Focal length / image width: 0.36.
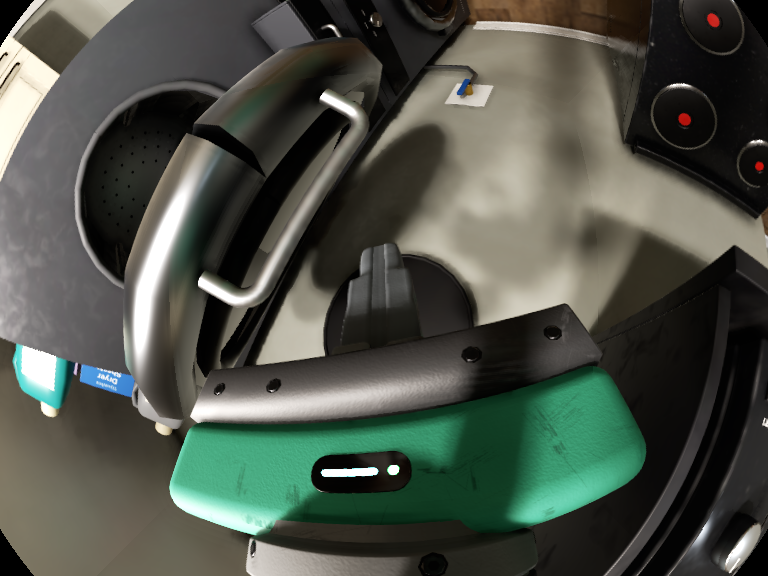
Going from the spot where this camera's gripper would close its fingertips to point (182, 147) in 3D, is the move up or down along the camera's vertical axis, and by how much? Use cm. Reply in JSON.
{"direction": "up", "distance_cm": 5.2}

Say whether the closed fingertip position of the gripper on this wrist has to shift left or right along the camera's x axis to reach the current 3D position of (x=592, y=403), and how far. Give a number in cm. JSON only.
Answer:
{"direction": "right", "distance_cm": 4.0}

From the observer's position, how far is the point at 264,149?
11.3cm

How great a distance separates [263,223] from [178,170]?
0.072 m

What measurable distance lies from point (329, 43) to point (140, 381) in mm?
256

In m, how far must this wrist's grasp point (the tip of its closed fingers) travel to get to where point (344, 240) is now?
0.596

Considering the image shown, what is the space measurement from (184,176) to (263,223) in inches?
2.79

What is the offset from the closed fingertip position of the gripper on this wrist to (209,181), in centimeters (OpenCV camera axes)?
(-7.8, -3.3, -5.3)

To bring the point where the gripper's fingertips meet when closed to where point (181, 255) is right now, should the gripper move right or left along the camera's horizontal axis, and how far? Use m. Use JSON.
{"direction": "left", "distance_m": 0.094}

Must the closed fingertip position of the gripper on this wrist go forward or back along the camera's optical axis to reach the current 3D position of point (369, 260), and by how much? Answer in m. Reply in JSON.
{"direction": "back", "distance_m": 0.019}

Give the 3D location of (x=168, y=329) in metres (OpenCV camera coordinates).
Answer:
(-0.113, 0.022, 0.111)

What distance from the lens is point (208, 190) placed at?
100mm

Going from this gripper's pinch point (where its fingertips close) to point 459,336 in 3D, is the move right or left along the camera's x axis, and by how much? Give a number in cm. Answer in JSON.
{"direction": "right", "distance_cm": 1.8}

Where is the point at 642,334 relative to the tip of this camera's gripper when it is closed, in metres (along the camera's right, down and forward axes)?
(0.257, 0.061, 0.030)

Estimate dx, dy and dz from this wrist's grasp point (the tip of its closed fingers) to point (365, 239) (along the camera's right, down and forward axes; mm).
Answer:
(-48, -110, 548)

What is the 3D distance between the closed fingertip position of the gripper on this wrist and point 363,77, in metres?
0.157

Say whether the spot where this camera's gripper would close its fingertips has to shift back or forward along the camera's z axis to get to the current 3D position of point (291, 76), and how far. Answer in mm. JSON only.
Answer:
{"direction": "back", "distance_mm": 41}

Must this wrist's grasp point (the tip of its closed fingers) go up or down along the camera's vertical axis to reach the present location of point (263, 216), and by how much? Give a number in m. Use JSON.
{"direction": "up", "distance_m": 0.031}

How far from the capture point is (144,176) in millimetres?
617

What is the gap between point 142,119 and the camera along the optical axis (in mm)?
521
